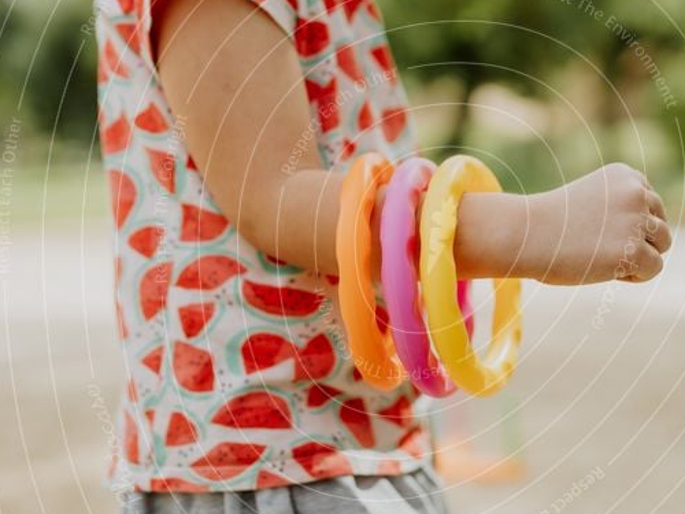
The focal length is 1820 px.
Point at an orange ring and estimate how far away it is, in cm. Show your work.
Location: (359, 273)
Opposite edges: (356, 161), (373, 385)
Size in the image = √((373 - 356)² + (385 - 161)²) = 225 px
Physical size ≈ 11.9 cm
Distance = focal length · physical size / size in the image = 1820 · 11.9 / 225 = 96.3 cm
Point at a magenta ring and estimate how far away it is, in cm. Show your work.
Location: (408, 278)
Opposite edges: (400, 163), (428, 394)
Size in the image = √((428 - 400)² + (394 - 163)²) = 233 px
Physical size ≈ 12.2 cm
Distance = focal length · physical size / size in the image = 1820 · 12.2 / 233 = 95.3 cm
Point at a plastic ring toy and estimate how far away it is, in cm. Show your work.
Location: (444, 283)
Opposite edges: (444, 162), (482, 395)
Size in the image = √((482 - 444)² + (395 - 162)²) = 236 px
Physical size ≈ 12.5 cm
Distance = focal length · physical size / size in the image = 1820 · 12.5 / 236 = 96.4 cm
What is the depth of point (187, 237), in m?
1.045
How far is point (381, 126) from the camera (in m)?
1.116
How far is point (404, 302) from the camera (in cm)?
95.5
